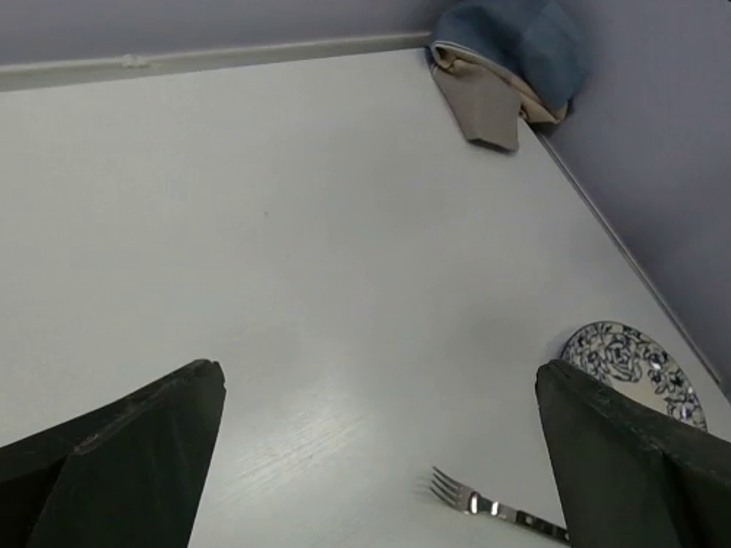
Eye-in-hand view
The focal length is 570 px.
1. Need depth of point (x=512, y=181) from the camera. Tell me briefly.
Point (x=512, y=181) is at a depth of 75.6 cm.
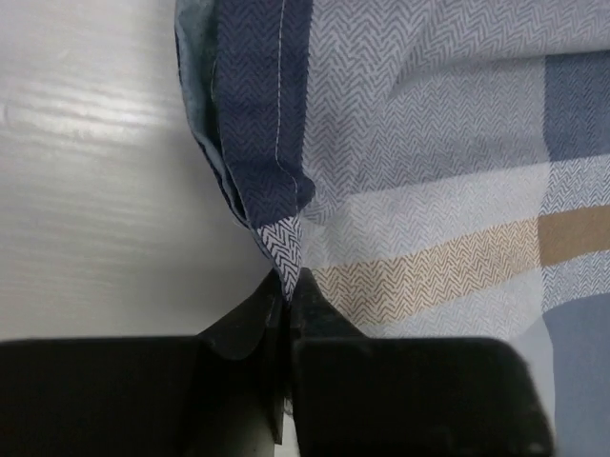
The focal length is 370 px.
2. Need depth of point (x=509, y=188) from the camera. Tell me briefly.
Point (x=509, y=188) is at a depth of 17.2 cm.
